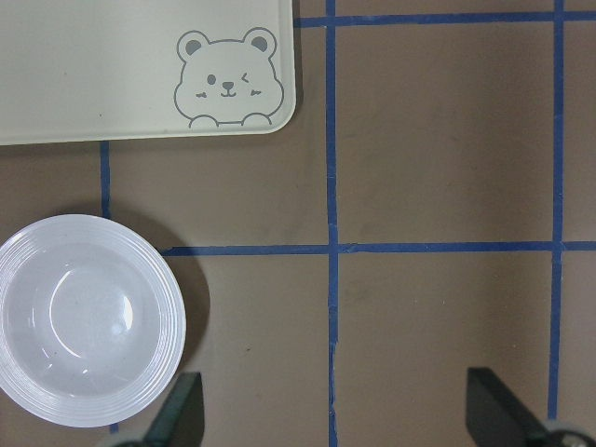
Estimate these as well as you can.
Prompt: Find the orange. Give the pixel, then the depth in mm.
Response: Not visible

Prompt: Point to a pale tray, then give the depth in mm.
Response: <93, 74>, 457 mm

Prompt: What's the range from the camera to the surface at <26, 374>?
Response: 460 mm

